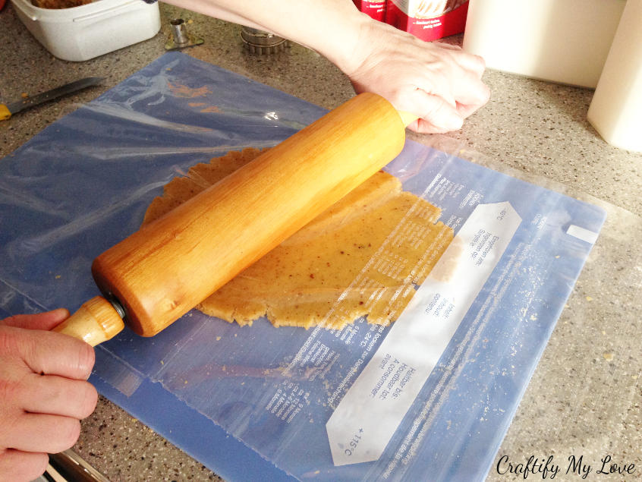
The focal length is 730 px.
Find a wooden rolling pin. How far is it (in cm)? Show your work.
Position in the image: (237, 221)
Edge pixels: (67, 333), (407, 114)
Apparent span = sqrt((407 - 67)^2 + (333 - 114)^2) = 404 px
Physical span ≈ 28.6 cm
Depth = focal length * physical span / apparent span = 730 * 28.6 / 404 = 51.7 cm
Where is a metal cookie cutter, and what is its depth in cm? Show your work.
Position in the image: (262, 41)
Edge pixels: (240, 36), (286, 46)
Apparent span = sqrt((286 - 240)^2 + (46 - 36)^2) = 47 px
Physical span ≈ 4.8 cm
Depth = focal length * physical span / apparent span = 730 * 4.8 / 47 = 74.6 cm
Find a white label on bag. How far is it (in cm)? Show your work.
Position in the image: (419, 338)
Edge pixels: (337, 464), (505, 202)
Apparent span = sqrt((505 - 337)^2 + (464 - 202)^2) = 311 px
Physical span ≈ 21.9 cm
Depth = focal length * physical span / apparent span = 730 * 21.9 / 311 = 51.4 cm
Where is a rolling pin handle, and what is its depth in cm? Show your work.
Position in the image: (94, 321)
Edge pixels: (53, 330), (124, 313)
Apparent span = sqrt((124 - 53)^2 + (330 - 313)^2) = 73 px
Physical span ≈ 4.7 cm
Depth = focal length * physical span / apparent span = 730 * 4.7 / 73 = 47.0 cm
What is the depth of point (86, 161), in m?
0.643
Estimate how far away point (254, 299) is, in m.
0.539
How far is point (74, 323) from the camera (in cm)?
47.3
